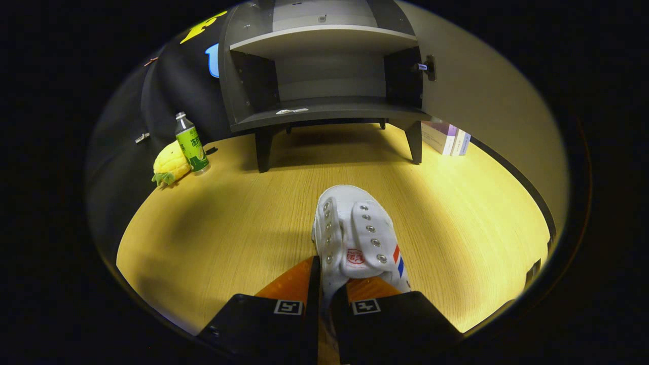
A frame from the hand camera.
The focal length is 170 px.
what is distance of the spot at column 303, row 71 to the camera 36.3 centimeters
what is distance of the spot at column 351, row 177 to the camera 27.3 centimeters
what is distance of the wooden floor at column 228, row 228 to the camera 19.7 centimeters
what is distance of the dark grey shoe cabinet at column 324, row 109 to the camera 22.9 centimeters
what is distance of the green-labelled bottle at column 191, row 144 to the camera 27.9 centimeters
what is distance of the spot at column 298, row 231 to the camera 19.4 centimeters
